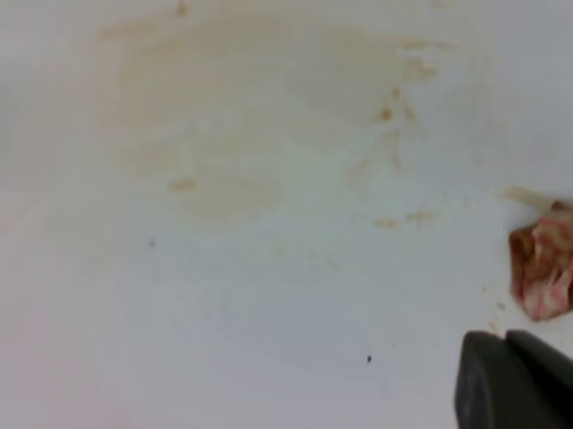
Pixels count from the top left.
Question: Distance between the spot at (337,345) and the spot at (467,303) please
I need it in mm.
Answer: 106

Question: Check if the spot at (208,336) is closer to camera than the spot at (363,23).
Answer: Yep

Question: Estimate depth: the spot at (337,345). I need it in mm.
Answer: 338

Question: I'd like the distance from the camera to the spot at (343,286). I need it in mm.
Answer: 352

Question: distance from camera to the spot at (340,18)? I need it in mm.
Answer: 411

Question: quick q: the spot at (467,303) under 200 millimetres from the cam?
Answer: Nope

